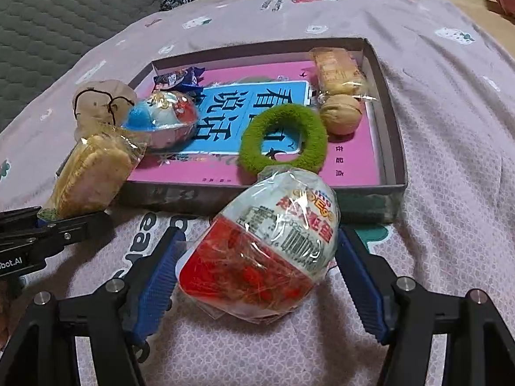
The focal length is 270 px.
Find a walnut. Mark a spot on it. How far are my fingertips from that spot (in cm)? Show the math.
Where the fingertips would meet: pixel (263, 234), depth ≈ 12.9 cm
Walnut: pixel (340, 112), depth ≈ 19.8 cm
Forward = object depth − fingertip depth = 19.8 − 12.9 = 6.9 cm
Right of the fingertips ≈ 6.0 cm
Down from the fingertips ≈ -7.3 cm
Distance = √(forward² + right² + down²) = √(6.9² + 6.0² + (-7.3)²) = 11.7 cm
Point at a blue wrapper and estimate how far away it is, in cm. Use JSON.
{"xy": [180, 80], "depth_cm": 29.6}
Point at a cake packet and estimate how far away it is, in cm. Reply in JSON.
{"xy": [336, 71], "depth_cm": 24.1}
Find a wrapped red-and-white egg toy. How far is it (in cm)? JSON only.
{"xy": [264, 244], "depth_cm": 9.0}
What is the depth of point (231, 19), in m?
0.517
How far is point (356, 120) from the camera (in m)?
0.199
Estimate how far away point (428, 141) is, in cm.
18.7
